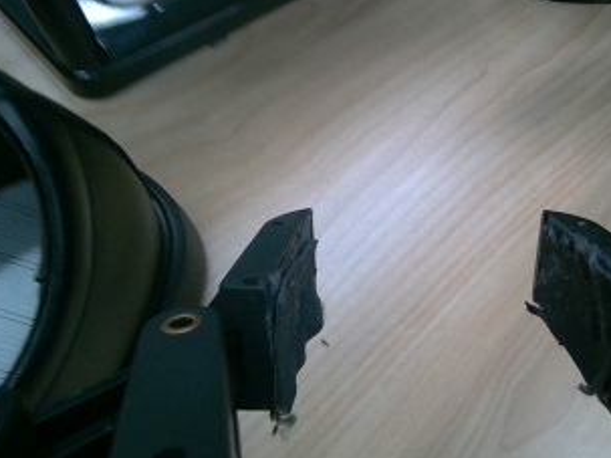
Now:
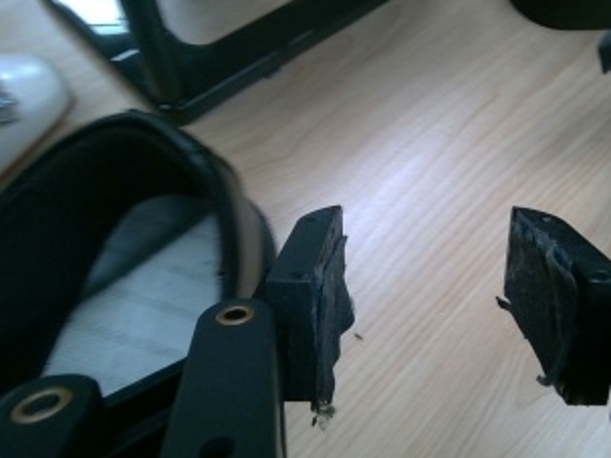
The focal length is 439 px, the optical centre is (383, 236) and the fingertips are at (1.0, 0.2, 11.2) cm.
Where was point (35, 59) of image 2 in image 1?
out of view
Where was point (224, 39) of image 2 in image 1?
out of view
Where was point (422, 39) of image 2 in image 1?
[400, 8]
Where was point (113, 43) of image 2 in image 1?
out of view
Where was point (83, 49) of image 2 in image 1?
out of view
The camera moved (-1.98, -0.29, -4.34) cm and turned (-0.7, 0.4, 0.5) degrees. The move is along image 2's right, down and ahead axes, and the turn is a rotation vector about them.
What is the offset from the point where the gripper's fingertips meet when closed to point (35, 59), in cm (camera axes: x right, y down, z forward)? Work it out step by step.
Same point in image 1: out of view, so can't triangulate
Depth by eye ≈ 20.3 cm
Right of the camera ≈ -16.3 cm
Down from the camera ≈ -8.3 cm
From the fingertips = (right, down, depth) − fingertips = (-16.3, -8.3, 20.3) − (1.0, 0.2, 11.2) = (-17.3, -8.5, 9.1) cm
Between the fingers? no
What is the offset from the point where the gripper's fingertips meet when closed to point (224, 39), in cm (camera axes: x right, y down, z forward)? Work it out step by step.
Same point in image 1: out of view, so can't triangulate
Depth by eye ≈ 25.1 cm
Right of the camera = (x − centre x) × depth / focal length = (224 − 383) × 25.1 / 439 = -9.1 cm
Down from the camera = (y − centre y) × depth / focal length = (39 − 236) × 25.1 / 439 = -11.3 cm
From the fingertips = (right, down, depth) − fingertips = (-9.1, -11.3, 25.1) − (1.0, 0.2, 11.2) = (-10.1, -11.5, 13.9) cm
Between the fingers? no
